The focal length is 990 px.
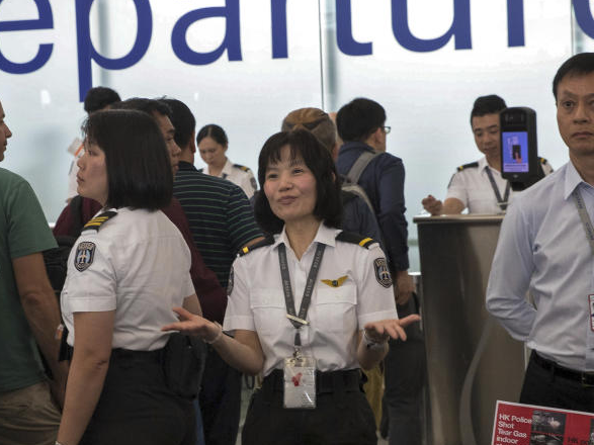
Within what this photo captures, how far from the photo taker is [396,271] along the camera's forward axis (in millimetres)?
4303

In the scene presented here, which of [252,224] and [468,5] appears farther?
[468,5]

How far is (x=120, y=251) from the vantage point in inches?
96.0

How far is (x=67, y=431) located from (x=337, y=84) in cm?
568

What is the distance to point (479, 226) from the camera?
430cm

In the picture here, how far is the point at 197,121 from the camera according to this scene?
26.7 ft

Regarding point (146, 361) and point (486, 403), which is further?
point (486, 403)

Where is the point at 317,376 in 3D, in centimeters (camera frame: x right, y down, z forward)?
(5, 39, 250)

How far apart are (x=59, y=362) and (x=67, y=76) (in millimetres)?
5702

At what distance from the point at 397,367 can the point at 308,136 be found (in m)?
2.01

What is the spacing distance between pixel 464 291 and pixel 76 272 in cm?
233

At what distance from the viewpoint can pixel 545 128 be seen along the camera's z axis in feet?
24.4

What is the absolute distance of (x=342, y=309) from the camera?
99.1 inches

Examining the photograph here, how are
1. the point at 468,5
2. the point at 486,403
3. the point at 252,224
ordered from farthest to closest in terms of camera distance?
the point at 468,5, the point at 486,403, the point at 252,224

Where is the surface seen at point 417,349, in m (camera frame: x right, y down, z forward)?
(0.55, 0.58, 4.45)

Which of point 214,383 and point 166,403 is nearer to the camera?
point 166,403

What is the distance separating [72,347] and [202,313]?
63 cm

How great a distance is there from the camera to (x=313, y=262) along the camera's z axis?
2580mm

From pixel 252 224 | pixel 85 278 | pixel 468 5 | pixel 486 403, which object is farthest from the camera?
pixel 468 5

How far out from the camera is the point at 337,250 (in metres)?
2.59

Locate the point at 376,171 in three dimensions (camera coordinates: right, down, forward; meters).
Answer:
(0.35, -0.23, 4.35)

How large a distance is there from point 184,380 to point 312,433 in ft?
1.16

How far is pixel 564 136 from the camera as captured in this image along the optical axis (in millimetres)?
2615
